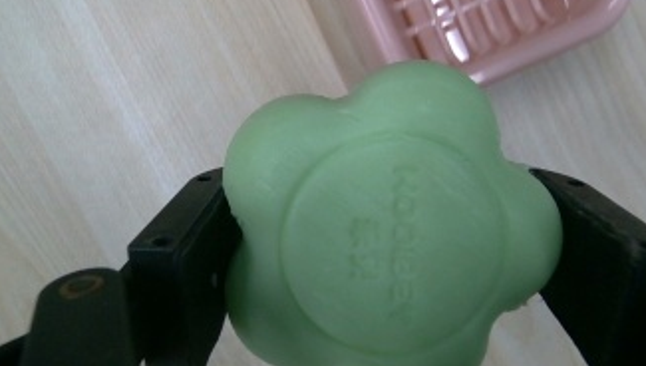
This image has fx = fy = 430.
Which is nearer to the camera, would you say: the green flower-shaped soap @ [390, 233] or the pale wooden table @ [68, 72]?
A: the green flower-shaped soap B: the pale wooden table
A
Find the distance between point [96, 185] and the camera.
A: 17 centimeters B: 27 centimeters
A
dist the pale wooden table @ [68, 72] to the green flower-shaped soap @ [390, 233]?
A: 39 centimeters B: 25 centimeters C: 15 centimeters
C
